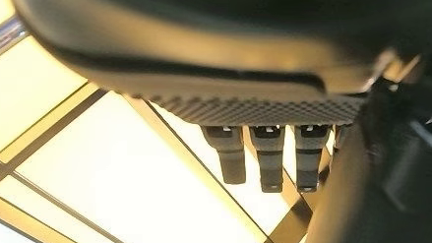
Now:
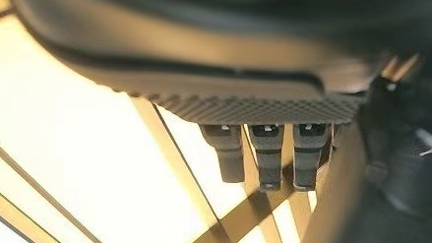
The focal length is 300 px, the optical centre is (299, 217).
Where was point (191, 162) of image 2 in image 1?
[233, 191]
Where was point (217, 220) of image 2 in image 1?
[268, 236]
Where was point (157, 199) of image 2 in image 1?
[212, 229]
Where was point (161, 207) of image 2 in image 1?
[217, 235]
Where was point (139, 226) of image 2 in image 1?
out of view
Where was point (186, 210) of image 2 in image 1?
[238, 233]
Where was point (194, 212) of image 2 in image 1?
[245, 234]
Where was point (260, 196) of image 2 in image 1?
[301, 206]
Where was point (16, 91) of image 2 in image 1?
[86, 170]
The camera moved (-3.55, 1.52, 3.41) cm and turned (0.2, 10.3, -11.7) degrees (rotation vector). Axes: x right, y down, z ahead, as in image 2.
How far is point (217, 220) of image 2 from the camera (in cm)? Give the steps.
In image 1: (268, 236)
Lens distortion: small
With the camera's turn undone = (268, 236) rotated by (-0.2, -10.3, 11.7) degrees = (209, 225)
Parallax in x = 209 − 217 = -8 px, too small to triangulate
Depth by eye ≈ 83.9 cm
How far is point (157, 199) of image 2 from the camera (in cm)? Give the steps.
In image 1: (212, 229)
Lens distortion: small
With the camera's turn undone = (212, 229) rotated by (-0.2, -10.3, 11.7) degrees = (149, 206)
Parallax in x = 149 − 157 = -8 px, too small to triangulate
Depth by eye ≈ 66.2 cm
